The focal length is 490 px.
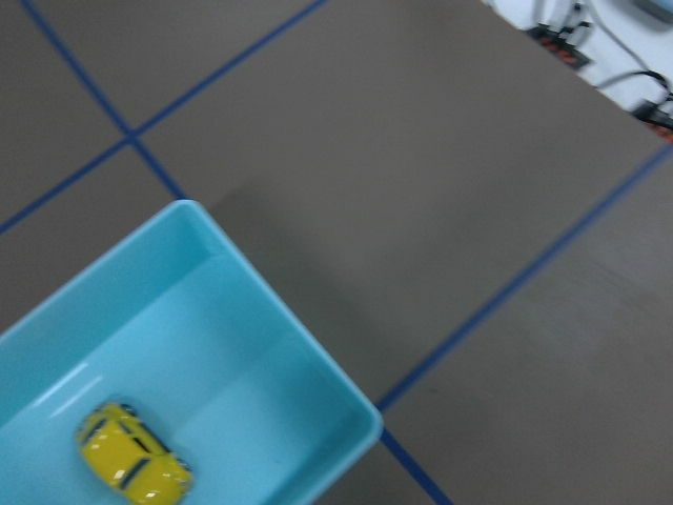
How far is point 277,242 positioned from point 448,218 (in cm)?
16.8

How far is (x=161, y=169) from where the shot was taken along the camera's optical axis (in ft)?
1.674

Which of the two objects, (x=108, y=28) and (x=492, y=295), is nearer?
(x=492, y=295)

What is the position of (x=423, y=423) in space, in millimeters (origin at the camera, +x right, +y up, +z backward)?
(74, -147, -414)

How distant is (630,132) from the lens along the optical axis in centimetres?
48.6

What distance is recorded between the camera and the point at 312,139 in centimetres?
50.9

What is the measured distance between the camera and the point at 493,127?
19.59 inches

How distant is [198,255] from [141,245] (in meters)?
0.075

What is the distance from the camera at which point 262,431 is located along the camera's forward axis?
415 millimetres

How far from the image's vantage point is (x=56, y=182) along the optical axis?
20.30 inches

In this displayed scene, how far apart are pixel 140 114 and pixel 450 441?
1.510ft

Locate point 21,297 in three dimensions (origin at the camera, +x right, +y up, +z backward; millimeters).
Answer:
(-309, -46, -475)

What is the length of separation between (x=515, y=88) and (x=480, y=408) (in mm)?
327

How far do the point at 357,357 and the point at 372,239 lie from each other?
4.46 inches

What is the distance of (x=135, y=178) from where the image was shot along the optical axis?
0.510m

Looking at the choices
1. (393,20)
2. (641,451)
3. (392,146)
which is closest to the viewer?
(641,451)

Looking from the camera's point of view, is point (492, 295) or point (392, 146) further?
point (392, 146)

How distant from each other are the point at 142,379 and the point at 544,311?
14.42 inches

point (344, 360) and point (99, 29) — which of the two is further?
point (99, 29)

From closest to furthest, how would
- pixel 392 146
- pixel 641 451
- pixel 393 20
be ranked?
pixel 641 451
pixel 392 146
pixel 393 20

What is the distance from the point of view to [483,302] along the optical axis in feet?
1.452

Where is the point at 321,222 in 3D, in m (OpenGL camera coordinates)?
(-0.015, 0.028, -0.479)

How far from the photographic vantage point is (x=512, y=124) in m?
0.497
